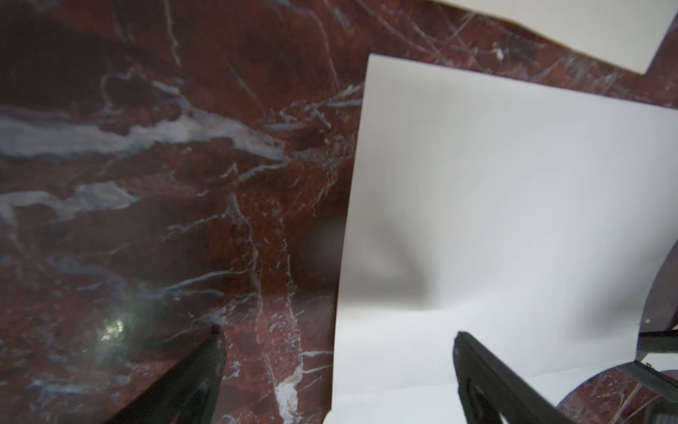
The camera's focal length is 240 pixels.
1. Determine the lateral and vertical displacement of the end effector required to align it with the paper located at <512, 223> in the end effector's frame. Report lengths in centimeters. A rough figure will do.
Right by 8 centimeters; up by 4 centimeters
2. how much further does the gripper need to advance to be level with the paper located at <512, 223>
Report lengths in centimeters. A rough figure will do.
3 centimeters
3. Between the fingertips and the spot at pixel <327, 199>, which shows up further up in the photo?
The spot at pixel <327, 199>
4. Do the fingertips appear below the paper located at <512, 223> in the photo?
Yes
